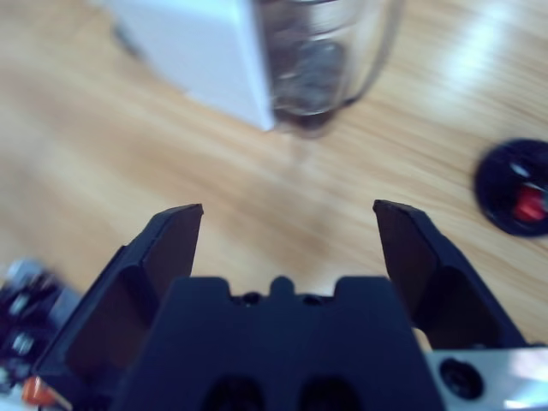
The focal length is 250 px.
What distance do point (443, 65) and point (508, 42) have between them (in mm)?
90

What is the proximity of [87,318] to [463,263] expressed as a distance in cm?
9.9

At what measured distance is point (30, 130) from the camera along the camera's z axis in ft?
1.123

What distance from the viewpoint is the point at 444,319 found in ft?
0.252

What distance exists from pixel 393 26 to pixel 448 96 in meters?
0.114

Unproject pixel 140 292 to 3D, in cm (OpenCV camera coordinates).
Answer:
(-4.3, 2.3, 7.8)

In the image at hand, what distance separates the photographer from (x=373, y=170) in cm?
28.7

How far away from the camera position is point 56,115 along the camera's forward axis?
13.46 inches

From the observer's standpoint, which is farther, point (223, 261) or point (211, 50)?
point (223, 261)

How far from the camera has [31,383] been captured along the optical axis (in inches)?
10.13

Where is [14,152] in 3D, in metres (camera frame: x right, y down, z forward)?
(-0.367, -0.089, 0.338)

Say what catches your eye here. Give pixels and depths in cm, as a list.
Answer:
- black capsule stand (514, 183): 25.7 cm

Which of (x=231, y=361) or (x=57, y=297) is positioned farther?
(x=57, y=297)

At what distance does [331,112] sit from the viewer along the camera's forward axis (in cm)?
26.2

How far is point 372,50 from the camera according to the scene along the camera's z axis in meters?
0.312

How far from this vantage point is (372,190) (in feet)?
0.928

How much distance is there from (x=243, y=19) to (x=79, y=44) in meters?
0.355
